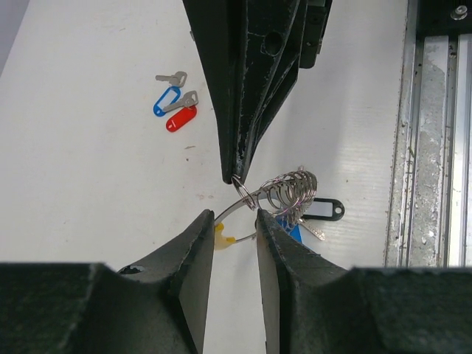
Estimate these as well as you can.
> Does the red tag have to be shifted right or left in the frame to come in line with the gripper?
right
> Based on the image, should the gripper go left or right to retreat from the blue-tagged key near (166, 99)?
right
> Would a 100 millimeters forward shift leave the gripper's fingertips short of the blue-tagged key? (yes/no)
yes
